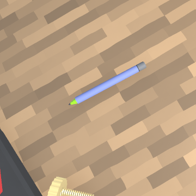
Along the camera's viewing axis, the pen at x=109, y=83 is 31.1 cm out.
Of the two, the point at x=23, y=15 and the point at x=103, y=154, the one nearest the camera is the point at x=103, y=154.
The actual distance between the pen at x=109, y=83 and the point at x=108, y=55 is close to 4.6 cm.
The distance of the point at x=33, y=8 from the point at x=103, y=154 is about 25.7 cm.
